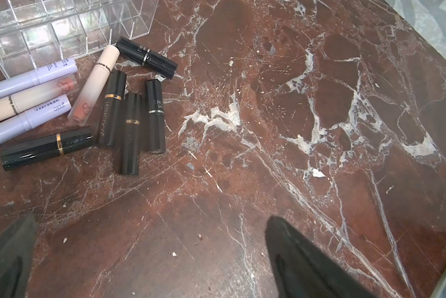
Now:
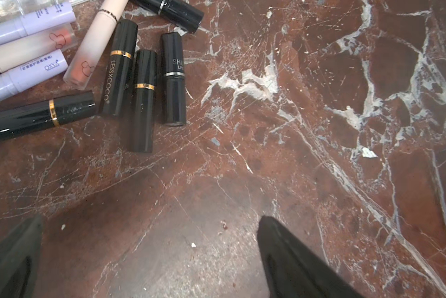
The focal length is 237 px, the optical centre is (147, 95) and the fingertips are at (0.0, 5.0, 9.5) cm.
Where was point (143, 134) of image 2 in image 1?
[130, 161]
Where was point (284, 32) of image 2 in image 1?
[243, 76]
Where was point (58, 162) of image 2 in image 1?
[62, 185]
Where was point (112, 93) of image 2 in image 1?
[106, 127]
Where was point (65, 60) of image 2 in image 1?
[69, 102]
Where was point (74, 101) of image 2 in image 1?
[75, 135]
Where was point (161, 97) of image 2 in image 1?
[146, 130]
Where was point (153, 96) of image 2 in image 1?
[138, 129]
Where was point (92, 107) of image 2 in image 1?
[90, 139]
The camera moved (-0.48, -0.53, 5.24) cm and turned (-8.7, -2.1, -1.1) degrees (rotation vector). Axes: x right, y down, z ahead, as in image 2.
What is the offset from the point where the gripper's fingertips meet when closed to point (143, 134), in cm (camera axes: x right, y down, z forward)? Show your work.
In image 1: (130, 161)
Lens distortion: small, but non-square pixels can throw off triangulation
Depth by eye: about 18.0 cm
Right of the camera: about -0.4 cm
Down from the camera: about 2.8 cm
Offset = (right, down, depth) - fingertips = (-0.4, 2.8, 18.0) - (0.0, 5.0, 9.5) = (-0.4, -2.2, 8.5) cm
If I closed now, would that point be between the fingertips? no
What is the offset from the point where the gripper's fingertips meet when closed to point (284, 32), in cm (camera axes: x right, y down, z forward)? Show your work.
In image 1: (243, 76)
Lens distortion: small
Without the rotation = (243, 76) rotated by (8.7, 2.1, 1.1) degrees = (256, 40)
Disparity in x = 256 - 284 = -28 px
Pixels from centre = 256 - 147 = 109 px
Depth = (focal length * move right - pixels from centre * move ahead) / disparity = (237 * (-0.48) - 109 * 5.24) / (-28) = (-113.76 - 571.16) / (-28) = -684.92 / (-28) = 24.5 cm
Right of the camera: about 14.1 cm
Down from the camera: about -6.1 cm
Offset = (right, down, depth) - fingertips = (14.1, -6.1, 24.5) - (0.0, 5.0, 9.5) = (14.1, -11.1, 15.0) cm
If I closed now, would that point be between the fingertips? no
